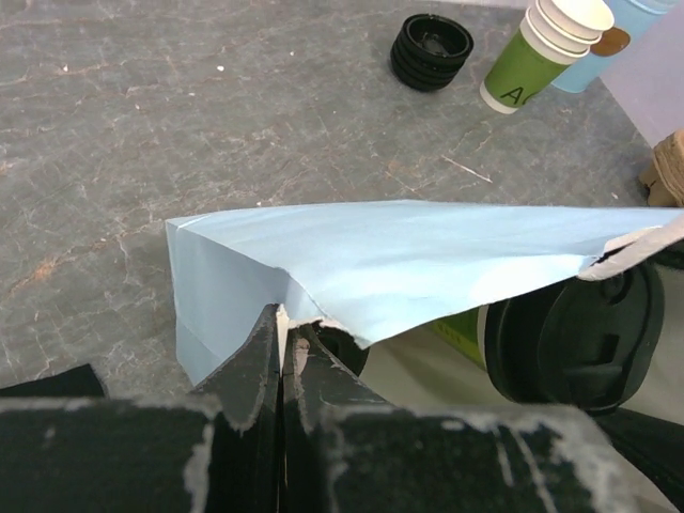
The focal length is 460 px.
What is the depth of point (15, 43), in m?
0.45
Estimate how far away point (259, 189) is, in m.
0.45
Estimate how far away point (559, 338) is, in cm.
18.6
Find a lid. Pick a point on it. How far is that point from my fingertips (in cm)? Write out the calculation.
Where the fingertips would meet: at (283, 316), depth ≈ 14.9 cm
Lid: at (573, 333), depth ≈ 18.9 cm
Forward = object depth - fingertip depth = 18.9 - 14.9 = 4.0 cm
Right of the fingertips ≈ 11.9 cm
Down from the fingertips ≈ 1.3 cm
Total distance = √(forward² + right² + down²) = √(4.0² + 11.9² + 1.3²) = 12.6 cm
